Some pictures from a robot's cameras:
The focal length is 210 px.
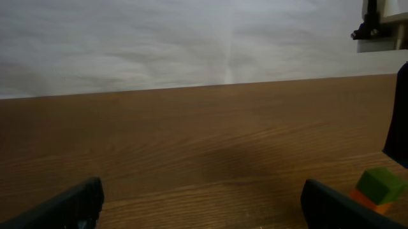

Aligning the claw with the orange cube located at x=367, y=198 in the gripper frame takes 17.7 centimeters right and 10.8 centimeters down.
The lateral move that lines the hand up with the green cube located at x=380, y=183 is 18.0 centimeters right.
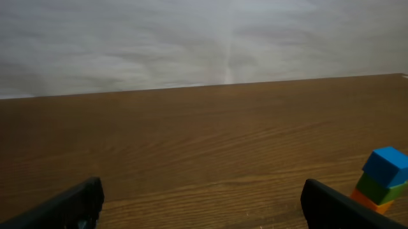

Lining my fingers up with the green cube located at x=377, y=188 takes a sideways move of 17.9 centimeters right.
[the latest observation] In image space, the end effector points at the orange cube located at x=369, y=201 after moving down.
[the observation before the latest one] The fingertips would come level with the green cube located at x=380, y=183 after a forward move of 9.8 centimeters.
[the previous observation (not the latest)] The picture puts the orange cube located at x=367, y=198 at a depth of 22.5 centimeters.
